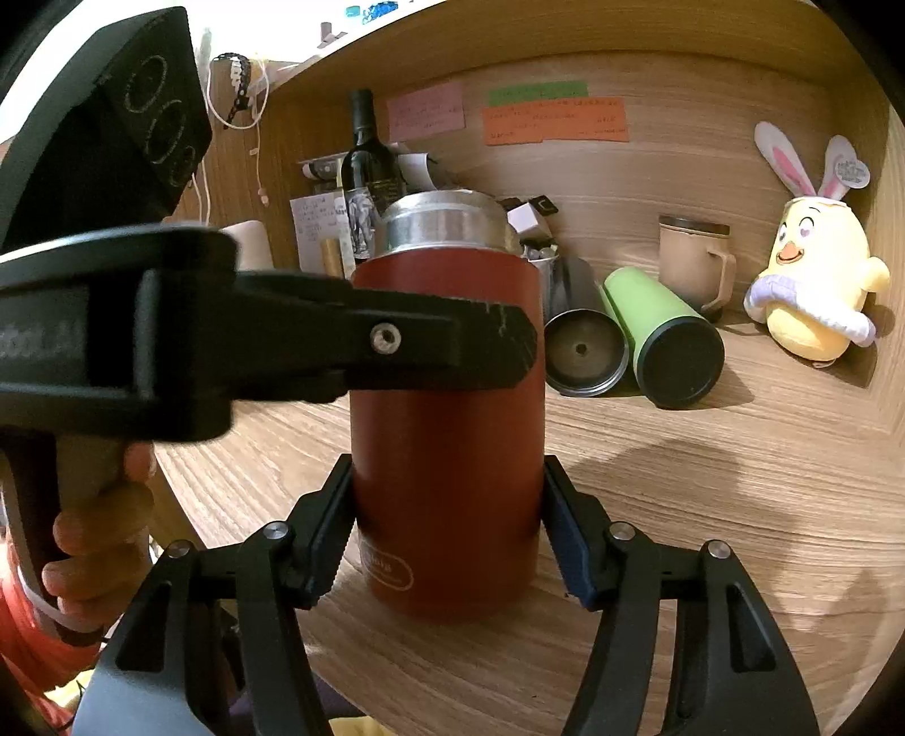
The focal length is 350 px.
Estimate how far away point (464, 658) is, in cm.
9.3
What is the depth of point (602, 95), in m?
0.31
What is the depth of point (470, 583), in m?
0.09
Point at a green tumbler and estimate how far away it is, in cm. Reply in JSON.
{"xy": [677, 349], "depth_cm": 18.3}
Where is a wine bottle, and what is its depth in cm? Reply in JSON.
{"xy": [369, 172], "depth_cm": 35.2}
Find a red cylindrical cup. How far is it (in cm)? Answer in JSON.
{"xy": [447, 481], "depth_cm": 8.6}
